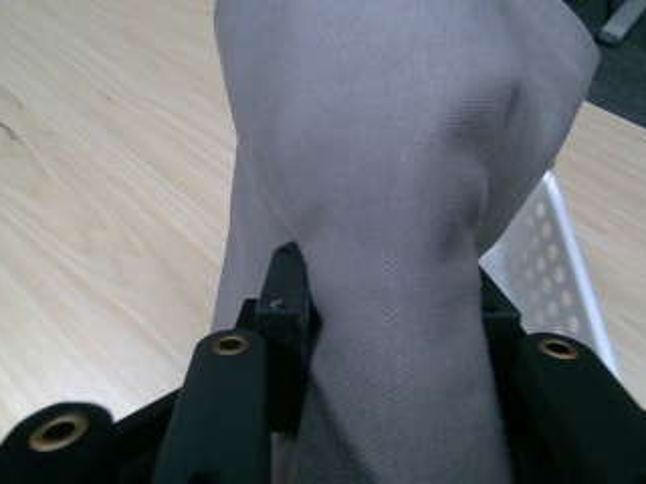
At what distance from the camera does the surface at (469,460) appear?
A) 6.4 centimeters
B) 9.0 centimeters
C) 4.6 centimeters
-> A
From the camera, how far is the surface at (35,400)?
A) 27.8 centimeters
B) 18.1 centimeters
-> A
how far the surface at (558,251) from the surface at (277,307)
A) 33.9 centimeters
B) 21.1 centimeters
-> B
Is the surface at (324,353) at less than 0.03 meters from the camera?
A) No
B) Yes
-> A
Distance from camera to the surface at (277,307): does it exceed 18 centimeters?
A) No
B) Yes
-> A
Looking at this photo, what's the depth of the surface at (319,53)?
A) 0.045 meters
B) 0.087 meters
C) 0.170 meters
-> B
